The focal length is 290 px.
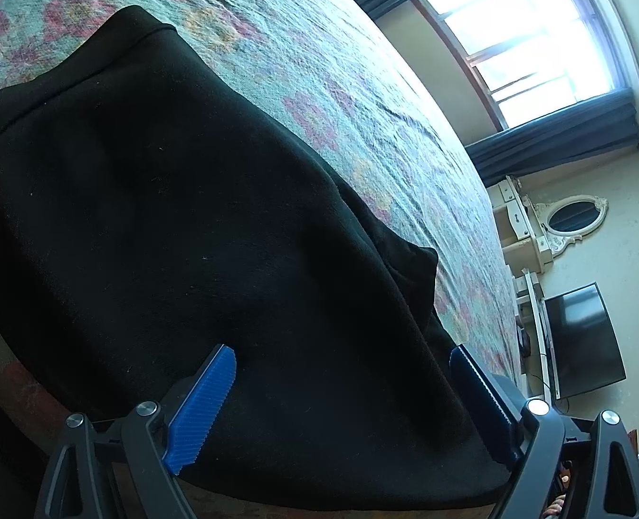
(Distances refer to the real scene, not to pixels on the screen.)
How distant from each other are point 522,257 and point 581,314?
78.9 centimetres

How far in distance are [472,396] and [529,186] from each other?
371.0cm

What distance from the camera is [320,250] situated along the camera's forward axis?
180mm

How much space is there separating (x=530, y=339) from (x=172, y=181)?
93.99 inches

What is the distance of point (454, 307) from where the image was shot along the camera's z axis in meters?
0.42

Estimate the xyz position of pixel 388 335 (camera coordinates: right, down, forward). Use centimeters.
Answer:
(4.7, 5.3, 19.4)

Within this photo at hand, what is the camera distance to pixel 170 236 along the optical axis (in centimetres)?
12.5

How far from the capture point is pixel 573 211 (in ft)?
7.15

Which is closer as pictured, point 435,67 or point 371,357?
point 371,357

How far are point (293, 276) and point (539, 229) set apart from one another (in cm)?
306.2

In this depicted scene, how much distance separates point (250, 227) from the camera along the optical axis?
0.15m

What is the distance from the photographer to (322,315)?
0.567 ft

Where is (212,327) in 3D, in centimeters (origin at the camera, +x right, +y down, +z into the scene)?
(-5.1, 3.1, 12.9)

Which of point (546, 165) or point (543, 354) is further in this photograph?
point (546, 165)

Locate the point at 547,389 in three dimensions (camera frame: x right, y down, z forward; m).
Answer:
(1.442, 0.830, 1.299)

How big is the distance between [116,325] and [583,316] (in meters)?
2.45

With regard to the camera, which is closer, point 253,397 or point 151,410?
point 151,410

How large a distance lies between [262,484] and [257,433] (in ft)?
0.09

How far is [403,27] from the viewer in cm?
209.6

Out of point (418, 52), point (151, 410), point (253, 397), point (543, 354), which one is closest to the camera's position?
point (151, 410)

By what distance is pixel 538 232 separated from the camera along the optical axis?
2.27 m

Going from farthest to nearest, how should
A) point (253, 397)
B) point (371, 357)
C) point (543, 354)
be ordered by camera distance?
point (543, 354) → point (371, 357) → point (253, 397)

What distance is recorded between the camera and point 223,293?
135 mm
